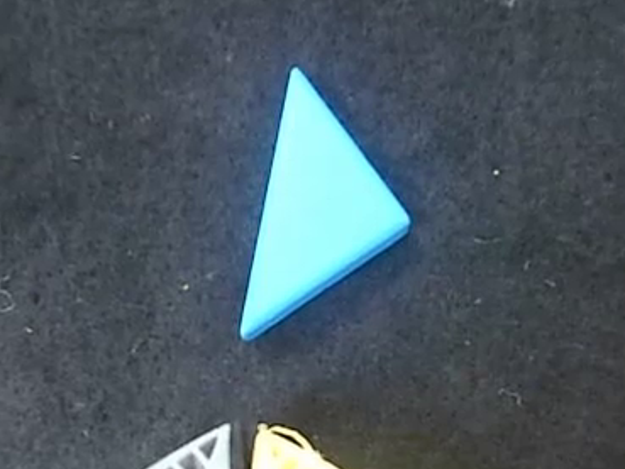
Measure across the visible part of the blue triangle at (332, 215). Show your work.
Real size ≈ 2.4 cm
Edges: (262, 202), (409, 230)
Size in the image = √((409 - 262)² + (230 - 202)²) = 150 px
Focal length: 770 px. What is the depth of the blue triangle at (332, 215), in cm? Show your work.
Distance = focal length × real size / size in the image = 770 × 2.4 / 150 = 12.3 cm
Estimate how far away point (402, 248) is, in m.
0.133
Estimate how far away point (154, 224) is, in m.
0.137
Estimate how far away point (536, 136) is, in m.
0.133
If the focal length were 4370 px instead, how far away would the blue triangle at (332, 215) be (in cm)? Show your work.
Distance = focal length × real size / size in the image = 4370 × 2.4 / 150 = 69.9 cm
